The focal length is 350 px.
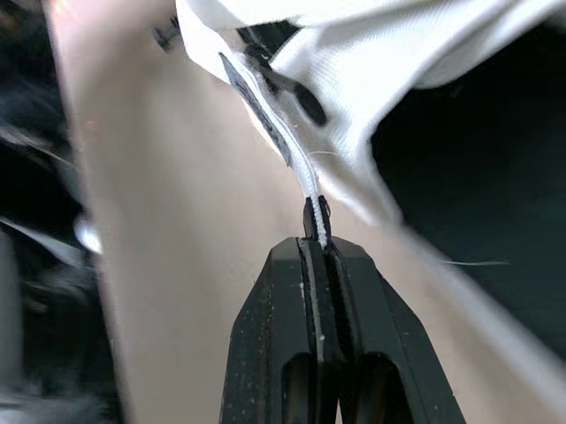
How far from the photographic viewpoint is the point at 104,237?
0.634 feet

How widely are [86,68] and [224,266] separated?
0.23 m

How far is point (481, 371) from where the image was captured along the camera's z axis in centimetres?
10.5

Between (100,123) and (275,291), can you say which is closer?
(275,291)

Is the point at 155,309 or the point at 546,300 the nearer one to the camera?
the point at 546,300

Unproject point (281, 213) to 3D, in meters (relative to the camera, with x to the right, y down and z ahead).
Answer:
(-0.002, 0.000, 0.155)

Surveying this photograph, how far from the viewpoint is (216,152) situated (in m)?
0.19

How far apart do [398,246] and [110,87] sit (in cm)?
23.6

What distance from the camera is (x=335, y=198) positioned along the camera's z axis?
0.14 metres

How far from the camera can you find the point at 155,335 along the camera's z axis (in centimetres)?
15.6

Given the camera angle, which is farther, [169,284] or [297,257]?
[169,284]

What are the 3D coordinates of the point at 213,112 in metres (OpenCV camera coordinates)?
(-0.042, -0.059, 0.199)

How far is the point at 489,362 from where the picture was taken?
0.10 m

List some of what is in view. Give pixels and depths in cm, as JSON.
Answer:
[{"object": "strap", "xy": [307, 175], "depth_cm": 9.6}]

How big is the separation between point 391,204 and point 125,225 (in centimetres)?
14.3

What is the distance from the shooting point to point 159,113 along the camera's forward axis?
0.710 feet

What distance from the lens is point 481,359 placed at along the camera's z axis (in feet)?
0.35

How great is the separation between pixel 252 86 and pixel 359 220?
0.06 meters
